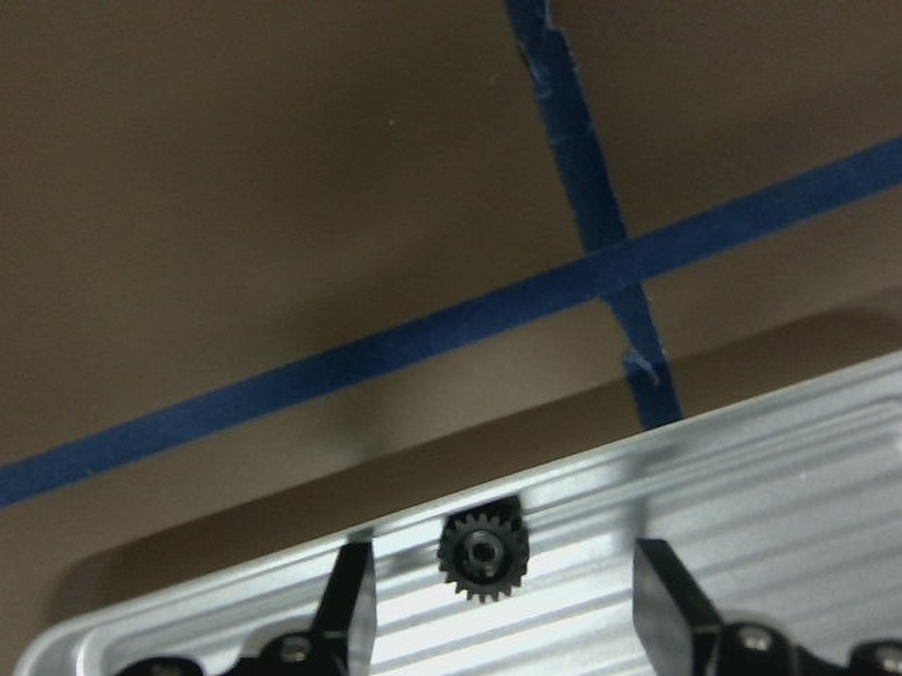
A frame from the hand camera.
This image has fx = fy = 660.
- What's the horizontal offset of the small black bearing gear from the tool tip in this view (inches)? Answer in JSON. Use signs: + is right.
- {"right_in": -0.2}
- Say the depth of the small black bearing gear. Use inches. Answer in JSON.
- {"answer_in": 6.0}
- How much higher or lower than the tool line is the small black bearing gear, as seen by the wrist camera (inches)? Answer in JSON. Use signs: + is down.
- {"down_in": -0.4}
